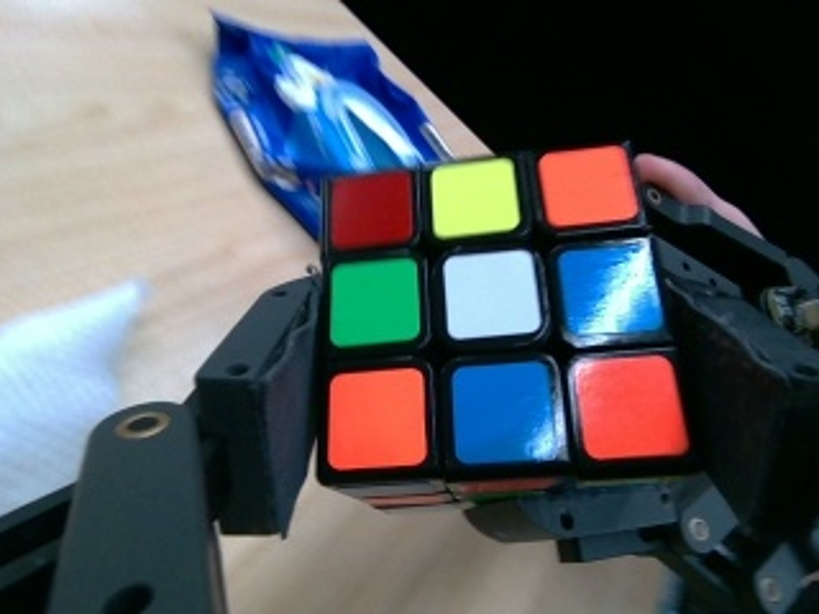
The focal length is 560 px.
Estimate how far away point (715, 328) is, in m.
0.08
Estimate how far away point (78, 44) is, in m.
0.28
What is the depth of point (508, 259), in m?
0.09
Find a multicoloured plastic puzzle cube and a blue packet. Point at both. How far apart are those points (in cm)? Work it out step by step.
Multicoloured plastic puzzle cube: pixel (500, 390), depth ~ 8.5 cm
Blue packet: pixel (323, 121), depth ~ 30.1 cm
Gap across the image ~ 13.3 cm
Depth gap = 30.1 - 8.5 = 21.6 cm
Straight-line distance = sqrt(gap across the image**2 + depth gap**2) = sqrt(13.3**2 + 21.6**2) = 25.4 cm
